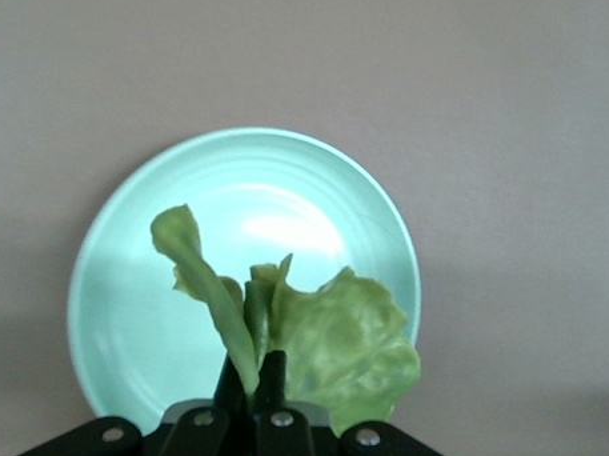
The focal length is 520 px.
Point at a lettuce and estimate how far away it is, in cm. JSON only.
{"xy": [353, 362], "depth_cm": 15.2}
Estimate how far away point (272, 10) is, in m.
0.310
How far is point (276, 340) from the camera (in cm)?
15.2
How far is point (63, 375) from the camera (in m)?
0.274
